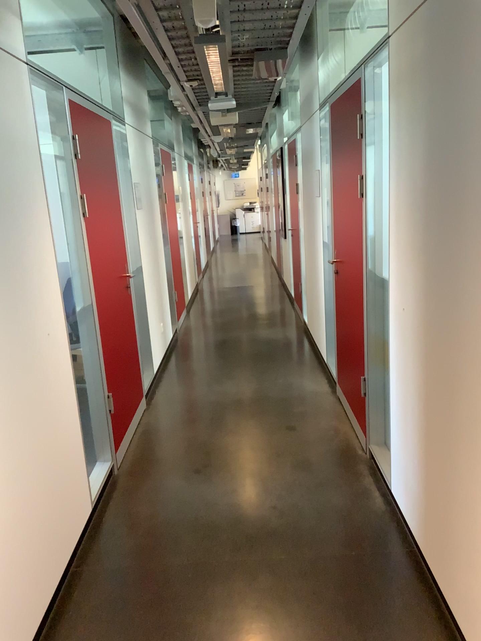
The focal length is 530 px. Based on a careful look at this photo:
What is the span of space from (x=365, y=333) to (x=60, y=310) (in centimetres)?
166

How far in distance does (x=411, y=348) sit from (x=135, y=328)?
7.87 feet

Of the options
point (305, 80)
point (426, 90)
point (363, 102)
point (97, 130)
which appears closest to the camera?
point (426, 90)

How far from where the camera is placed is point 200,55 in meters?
2.84

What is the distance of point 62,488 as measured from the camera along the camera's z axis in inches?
90.0

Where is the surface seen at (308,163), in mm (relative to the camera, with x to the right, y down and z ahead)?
(586, -1285, 4543)

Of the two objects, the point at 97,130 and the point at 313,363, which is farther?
the point at 313,363

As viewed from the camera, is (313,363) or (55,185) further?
(313,363)

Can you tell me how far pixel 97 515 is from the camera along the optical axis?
2738mm

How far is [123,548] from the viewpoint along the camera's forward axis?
2.47 meters

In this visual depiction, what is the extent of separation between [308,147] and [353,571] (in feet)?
11.0

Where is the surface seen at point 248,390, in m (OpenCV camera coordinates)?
(0.07, 0.63, 4.35)

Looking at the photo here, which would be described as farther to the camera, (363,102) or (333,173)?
(333,173)

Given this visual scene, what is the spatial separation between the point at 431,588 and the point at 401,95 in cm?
190

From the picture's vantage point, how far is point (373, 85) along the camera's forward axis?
8.41ft

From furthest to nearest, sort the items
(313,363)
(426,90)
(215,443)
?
(313,363), (215,443), (426,90)

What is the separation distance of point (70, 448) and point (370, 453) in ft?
5.52

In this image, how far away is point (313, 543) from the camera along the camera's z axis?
2412 millimetres

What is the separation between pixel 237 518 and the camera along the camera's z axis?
8.63ft

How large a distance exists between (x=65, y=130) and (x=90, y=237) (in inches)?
23.0

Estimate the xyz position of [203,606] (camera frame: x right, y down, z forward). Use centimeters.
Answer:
(-14, 115, 209)

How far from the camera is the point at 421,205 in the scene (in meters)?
1.91

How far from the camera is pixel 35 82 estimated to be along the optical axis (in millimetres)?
2545
